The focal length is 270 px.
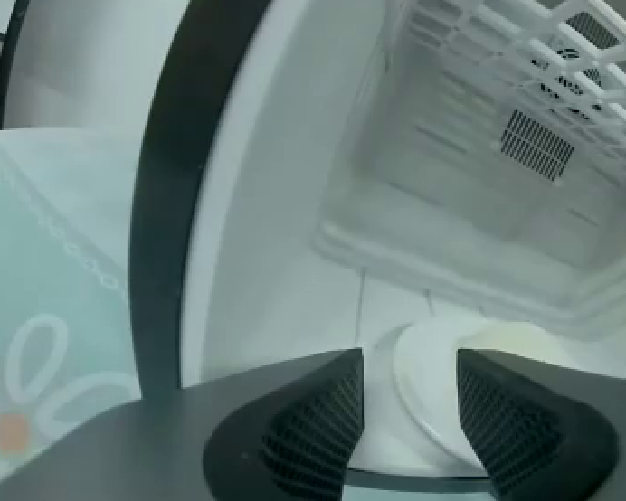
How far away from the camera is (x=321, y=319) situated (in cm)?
17.2

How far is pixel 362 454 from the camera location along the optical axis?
0.361 feet

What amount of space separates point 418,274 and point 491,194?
4.40 inches

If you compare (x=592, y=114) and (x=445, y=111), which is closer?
(x=592, y=114)

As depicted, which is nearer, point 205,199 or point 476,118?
point 205,199

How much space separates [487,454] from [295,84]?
0.480 feet

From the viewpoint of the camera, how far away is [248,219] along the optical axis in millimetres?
80

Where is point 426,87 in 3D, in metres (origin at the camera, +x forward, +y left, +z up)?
(0.204, -0.093, 0.148)

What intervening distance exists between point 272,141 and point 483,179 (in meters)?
0.236

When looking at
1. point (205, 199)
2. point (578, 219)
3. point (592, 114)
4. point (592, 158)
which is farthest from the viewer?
point (578, 219)

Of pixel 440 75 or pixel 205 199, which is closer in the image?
pixel 205 199

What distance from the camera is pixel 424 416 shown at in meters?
0.117

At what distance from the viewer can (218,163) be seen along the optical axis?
6.1 cm

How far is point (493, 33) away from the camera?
10.7 cm

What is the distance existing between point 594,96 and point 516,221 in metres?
0.164

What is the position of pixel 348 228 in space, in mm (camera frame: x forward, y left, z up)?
(273, -34, 21)

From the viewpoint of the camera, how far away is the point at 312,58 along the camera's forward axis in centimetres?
6.2

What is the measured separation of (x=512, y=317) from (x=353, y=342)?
20.4 centimetres

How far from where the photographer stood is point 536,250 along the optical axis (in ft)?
0.775

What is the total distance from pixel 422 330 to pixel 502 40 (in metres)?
0.191

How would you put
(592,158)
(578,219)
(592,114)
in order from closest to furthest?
1. (592,114)
2. (592,158)
3. (578,219)

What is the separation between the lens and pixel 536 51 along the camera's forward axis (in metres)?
0.090

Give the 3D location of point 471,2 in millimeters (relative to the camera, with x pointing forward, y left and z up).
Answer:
(89, -70, 128)
